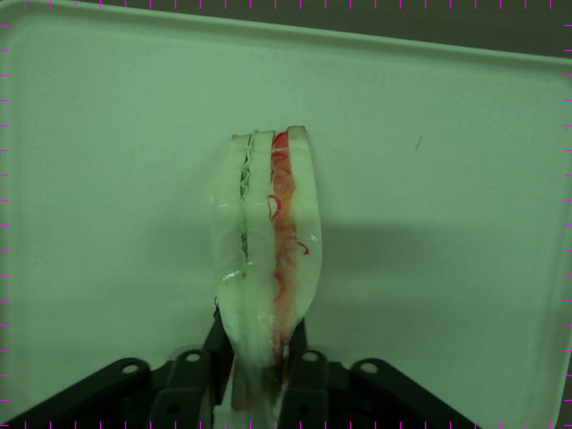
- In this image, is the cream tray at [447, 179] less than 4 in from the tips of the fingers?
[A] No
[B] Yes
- A
